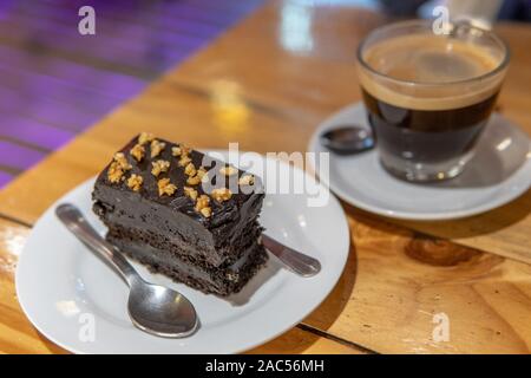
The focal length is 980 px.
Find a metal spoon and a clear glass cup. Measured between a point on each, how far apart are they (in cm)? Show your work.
Metal spoon: pixel (142, 293), depth: about 53.3 cm
Clear glass cup: pixel (430, 95), depth: about 58.5 cm
Gap across the image: about 19.9 cm
Depth gap = 58.5 - 53.3 = 5.2 cm
Distance = sqrt(gap across the image^2 + depth gap^2) = sqrt(19.9^2 + 5.2^2) = 20.6 cm
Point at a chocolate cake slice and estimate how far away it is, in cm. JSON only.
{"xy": [182, 214], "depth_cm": 52.3}
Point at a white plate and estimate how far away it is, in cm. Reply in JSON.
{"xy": [224, 323], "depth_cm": 51.5}
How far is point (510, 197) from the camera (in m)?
0.584
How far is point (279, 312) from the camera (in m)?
0.513
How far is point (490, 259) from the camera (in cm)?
56.1
